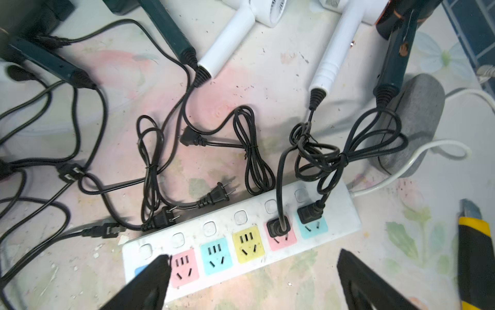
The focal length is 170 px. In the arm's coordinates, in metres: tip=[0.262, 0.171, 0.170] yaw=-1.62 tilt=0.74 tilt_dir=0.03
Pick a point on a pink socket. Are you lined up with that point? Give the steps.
Pink socket: at (291, 238)
Where the gripper would land if lowered straight down: (256, 232)
Error right in the picture ≈ 0.043 m
Error up in the picture ≈ -0.006 m
Picture right, in the arm's axes = (cos(yaw), sin(yaw)) = (cos(-1.62), sin(-1.62)) = (-0.049, -0.999)
Picture up, in the arm's axes = (-sin(yaw), cos(yaw)) = (0.999, -0.049)
Move = error right * picture right + error up * picture up = 0.043 * (-0.049, -0.999) + (-0.006) * (0.999, -0.049) = (-0.008, -0.043) m
New position = tip + move = (0.262, 0.171) + (-0.008, -0.043) = (0.254, 0.128) m
Length of the move = sqrt((-0.008)^2 + (-0.043)^2) = 0.044 m
Lined up (within 0.02 m)? 0.044 >= 0.02, so no
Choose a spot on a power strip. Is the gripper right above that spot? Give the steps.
Power strip: at (343, 214)
Where the gripper would land if lowered straight down: (256, 232)
Error right in the picture ≈ 0.110 m
Error up in the picture ≈ 0.021 m
Picture right, in the arm's axes = (cos(yaw), sin(yaw)) = (cos(-1.62), sin(-1.62)) = (-0.049, -0.999)
Picture up, in the arm's axes = (-sin(yaw), cos(yaw)) = (0.999, -0.049)
Move = error right * picture right + error up * picture up = 0.110 * (-0.049, -0.999) + 0.021 * (0.999, -0.049) = (0.016, -0.111) m
New position = tip + move = (0.262, 0.171) + (0.016, -0.111) = (0.278, 0.060) m
Length of the move = sqrt(0.016^2 + (-0.111)^2) = 0.112 m
Lined up (within 0.02 m)? 0.112 >= 0.02, so no
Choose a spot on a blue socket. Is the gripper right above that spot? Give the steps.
Blue socket: at (313, 229)
Where the gripper would land if lowered straight down: (256, 232)
Error right in the picture ≈ 0.071 m
Error up in the picture ≈ 0.005 m
Picture right, in the arm's axes = (cos(yaw), sin(yaw)) = (cos(-1.62), sin(-1.62)) = (-0.049, -0.999)
Picture up, in the arm's axes = (-sin(yaw), cos(yaw)) = (0.999, -0.049)
Move = error right * picture right + error up * picture up = 0.071 * (-0.049, -0.999) + 0.005 * (0.999, -0.049) = (0.002, -0.071) m
New position = tip + move = (0.262, 0.171) + (0.002, -0.071) = (0.264, 0.100) m
Length of the move = sqrt(0.002^2 + (-0.071)^2) = 0.071 m
Lined up (within 0.02 m)? 0.071 >= 0.02, so no
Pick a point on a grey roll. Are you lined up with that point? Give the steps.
Grey roll: at (412, 121)
Where the gripper would land if lowered straight down: (256, 232)
Error right in the picture ≈ 0.211 m
Error up in the picture ≈ 0.137 m
Picture right, in the arm's axes = (cos(yaw), sin(yaw)) = (cos(-1.62), sin(-1.62)) = (-0.049, -0.999)
Picture up, in the arm's axes = (-sin(yaw), cos(yaw)) = (0.999, -0.049)
Move = error right * picture right + error up * picture up = 0.211 * (-0.049, -0.999) + 0.137 * (0.999, -0.049) = (0.127, -0.218) m
New position = tip + move = (0.262, 0.171) + (0.127, -0.218) = (0.389, -0.047) m
Length of the move = sqrt(0.127^2 + (-0.218)^2) = 0.252 m
Lined up (within 0.02 m)? 0.252 >= 0.02, so no
